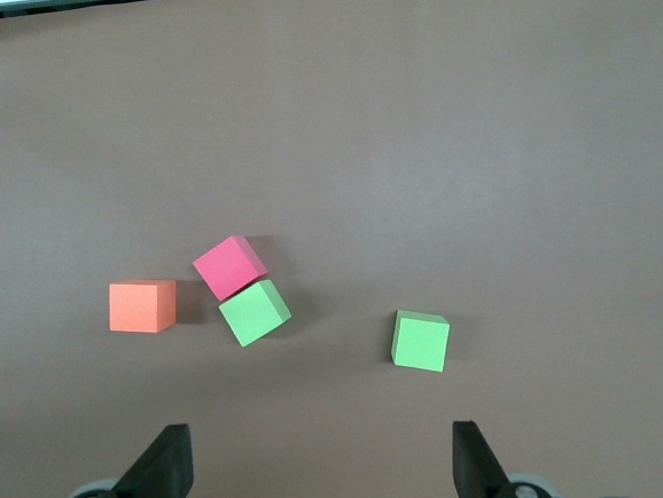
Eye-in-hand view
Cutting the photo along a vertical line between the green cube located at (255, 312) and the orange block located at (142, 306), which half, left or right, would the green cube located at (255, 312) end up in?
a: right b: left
a

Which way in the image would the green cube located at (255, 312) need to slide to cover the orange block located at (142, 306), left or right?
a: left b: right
a

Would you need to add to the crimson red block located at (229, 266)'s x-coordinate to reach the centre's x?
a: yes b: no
a

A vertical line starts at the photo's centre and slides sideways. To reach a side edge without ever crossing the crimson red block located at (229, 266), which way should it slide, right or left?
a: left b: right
b

